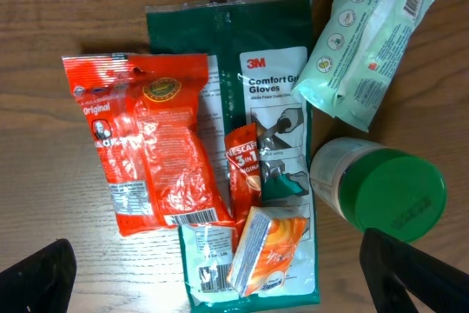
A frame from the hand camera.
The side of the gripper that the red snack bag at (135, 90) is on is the left.
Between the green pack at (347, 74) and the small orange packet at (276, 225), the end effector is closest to the small orange packet.
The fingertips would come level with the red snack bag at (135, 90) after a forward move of 144 mm.
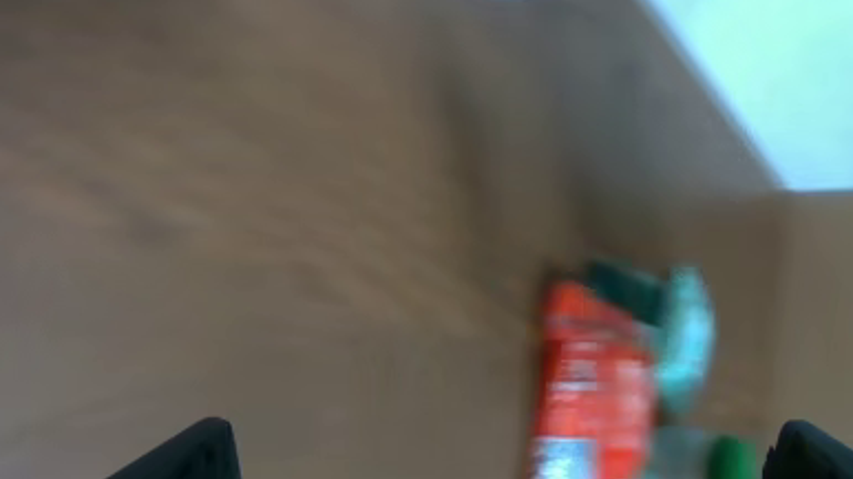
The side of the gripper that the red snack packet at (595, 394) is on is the right.
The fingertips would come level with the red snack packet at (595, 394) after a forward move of 319 mm.
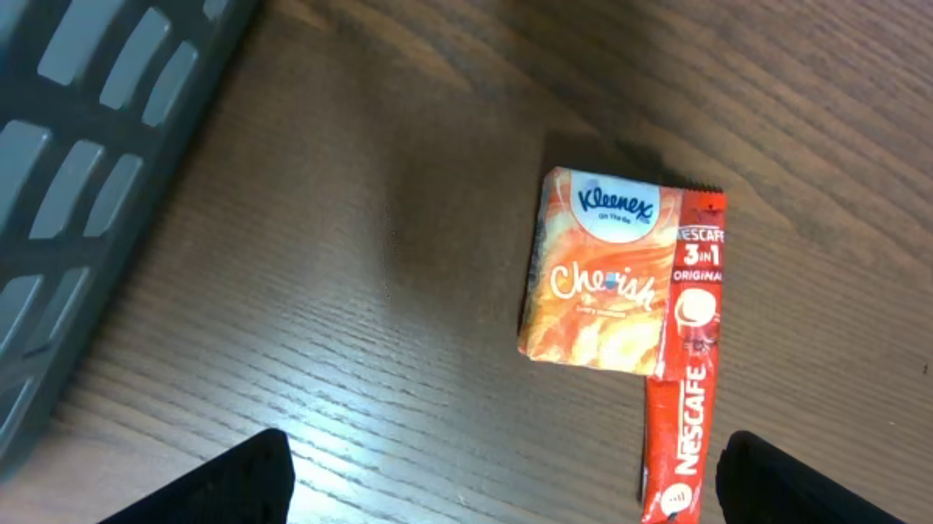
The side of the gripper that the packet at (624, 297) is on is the right.
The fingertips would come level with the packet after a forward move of 99 mm.
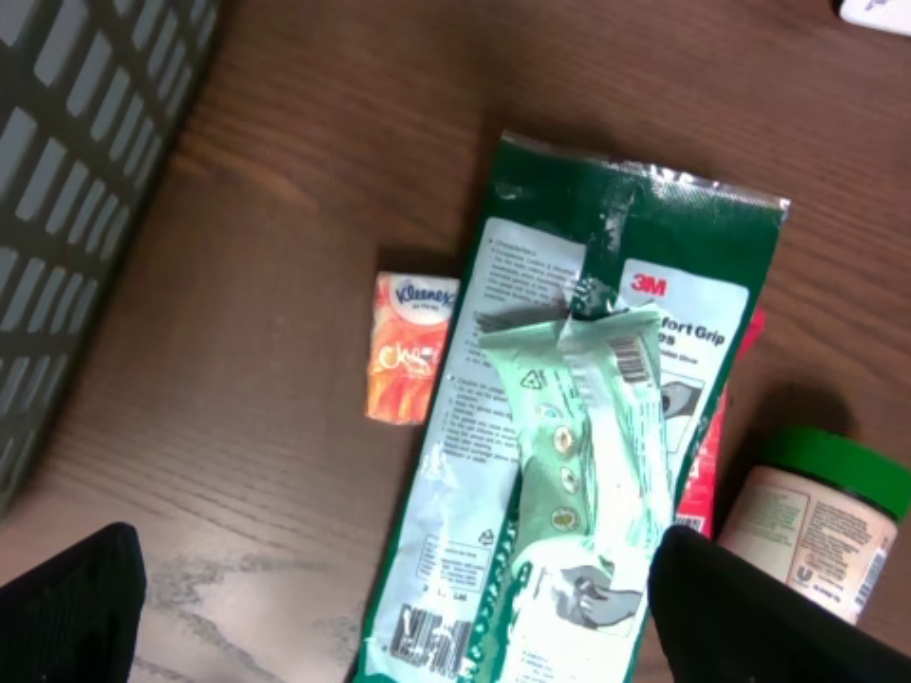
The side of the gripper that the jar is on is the right.
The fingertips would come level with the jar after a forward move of 158 mm.
